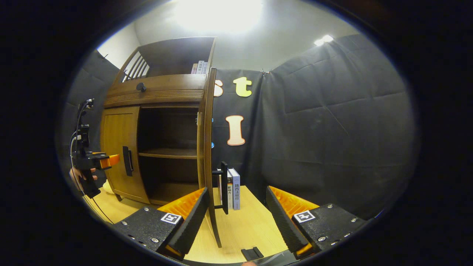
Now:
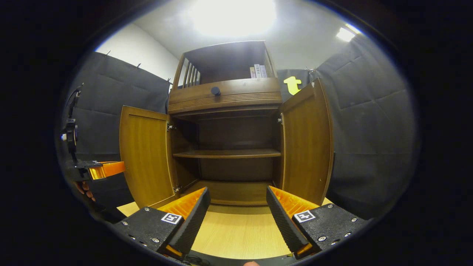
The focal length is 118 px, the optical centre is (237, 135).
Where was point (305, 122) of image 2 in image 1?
[203, 121]
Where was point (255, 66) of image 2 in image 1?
[199, 62]
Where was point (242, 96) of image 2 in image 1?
[163, 93]
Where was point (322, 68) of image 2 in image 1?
[277, 71]
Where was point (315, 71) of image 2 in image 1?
[270, 73]
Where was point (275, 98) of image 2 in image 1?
[195, 96]
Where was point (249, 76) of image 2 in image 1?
[189, 72]
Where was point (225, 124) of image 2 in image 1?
[159, 120]
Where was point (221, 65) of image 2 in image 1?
[168, 60]
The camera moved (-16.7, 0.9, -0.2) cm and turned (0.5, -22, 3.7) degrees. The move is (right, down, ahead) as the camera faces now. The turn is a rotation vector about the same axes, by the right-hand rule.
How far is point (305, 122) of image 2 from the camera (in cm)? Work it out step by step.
Match in image 1: (203, 121)
Lens distortion: too large to triangulate
Depth ≈ 29.3 cm
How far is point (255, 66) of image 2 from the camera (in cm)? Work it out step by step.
Match in image 1: (199, 62)
Lens distortion: too large to triangulate
Depth ≈ 73.5 cm
